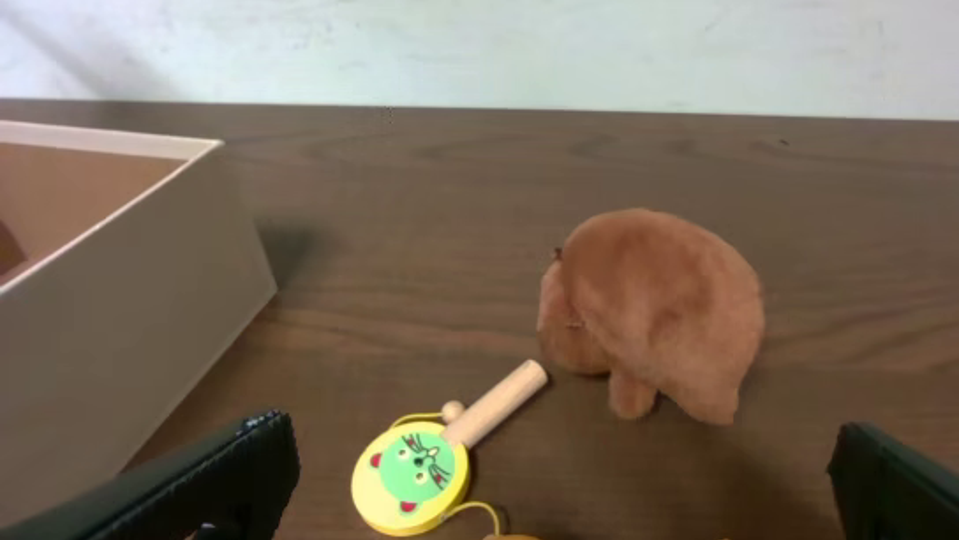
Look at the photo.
The forward offset of the square white cardboard box at (122, 306) from the gripper's fingertips along the tool axis is 5.5 inches.
To center on the square white cardboard box at (122, 306), the arm must translate left.
